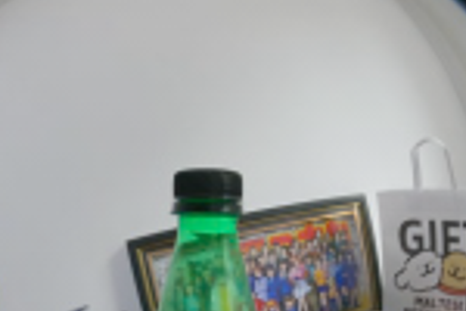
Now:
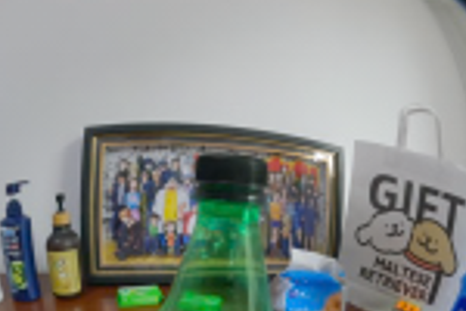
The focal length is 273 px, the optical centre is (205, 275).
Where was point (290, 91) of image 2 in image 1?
[303, 150]
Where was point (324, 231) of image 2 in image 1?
[365, 279]
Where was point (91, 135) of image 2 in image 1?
[135, 247]
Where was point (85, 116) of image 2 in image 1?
[120, 226]
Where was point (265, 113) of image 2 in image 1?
[287, 181]
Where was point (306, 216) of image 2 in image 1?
[347, 272]
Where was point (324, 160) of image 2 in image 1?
[351, 212]
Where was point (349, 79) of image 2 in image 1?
[350, 113]
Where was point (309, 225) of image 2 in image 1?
[351, 280]
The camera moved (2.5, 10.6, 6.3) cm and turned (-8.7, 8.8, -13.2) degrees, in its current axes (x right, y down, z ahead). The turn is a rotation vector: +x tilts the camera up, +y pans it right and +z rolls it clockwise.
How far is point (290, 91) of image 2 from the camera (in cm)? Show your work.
Same point in image 1: (303, 150)
Lens distortion: too large to triangulate
Depth: about 56.8 cm
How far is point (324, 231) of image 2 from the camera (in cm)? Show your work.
Same point in image 1: (365, 279)
Lens distortion: too large to triangulate
Depth: about 63.4 cm
